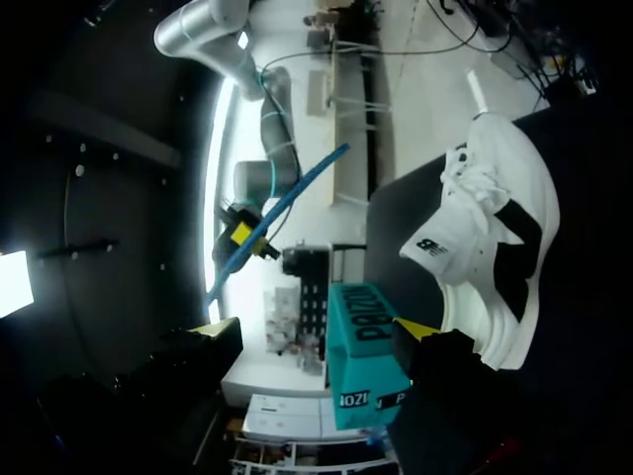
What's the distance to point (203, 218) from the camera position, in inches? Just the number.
102.3
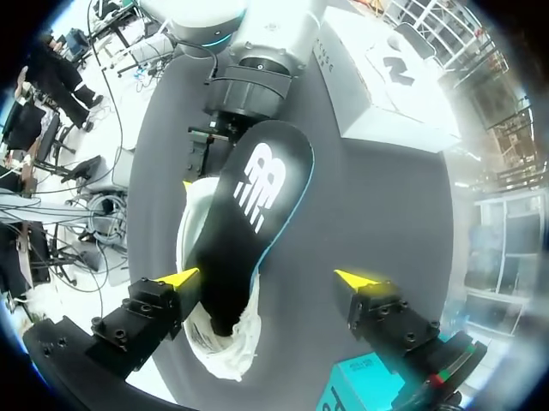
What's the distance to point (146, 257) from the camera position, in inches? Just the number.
9.4
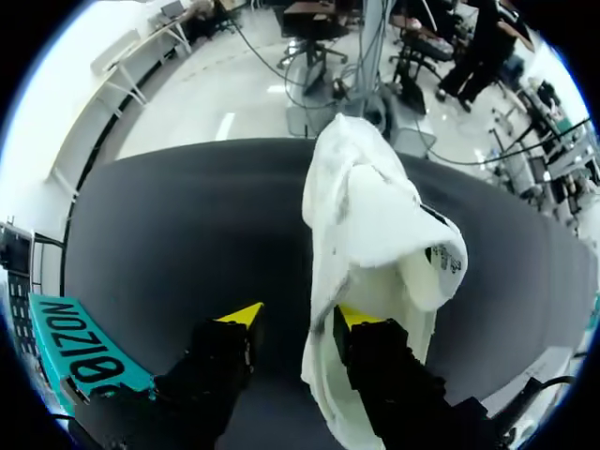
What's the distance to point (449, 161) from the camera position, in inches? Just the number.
41.7
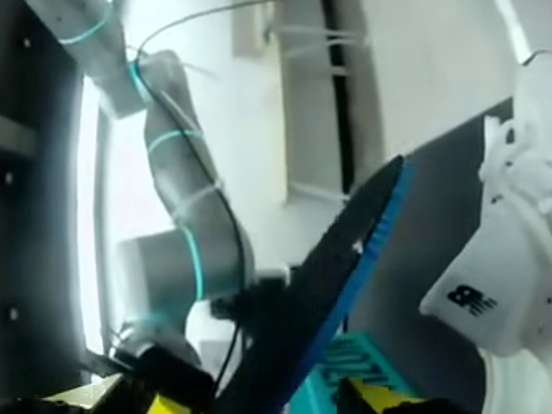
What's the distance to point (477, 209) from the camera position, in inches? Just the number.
12.7
